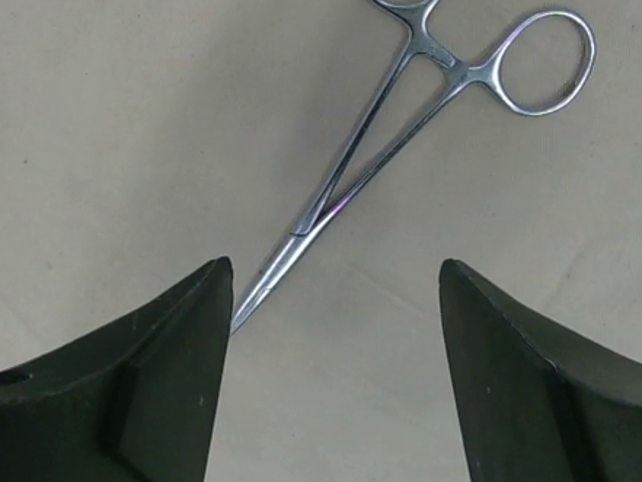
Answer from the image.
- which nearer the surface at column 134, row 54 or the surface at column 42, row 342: surface at column 134, row 54
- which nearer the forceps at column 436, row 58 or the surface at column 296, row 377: forceps at column 436, row 58
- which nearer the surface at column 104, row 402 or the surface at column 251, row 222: surface at column 104, row 402
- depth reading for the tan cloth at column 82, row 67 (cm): 17.3
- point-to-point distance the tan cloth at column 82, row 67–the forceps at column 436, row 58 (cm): 10.7
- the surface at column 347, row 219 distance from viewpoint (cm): 18.7
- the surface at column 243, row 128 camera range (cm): 17.7
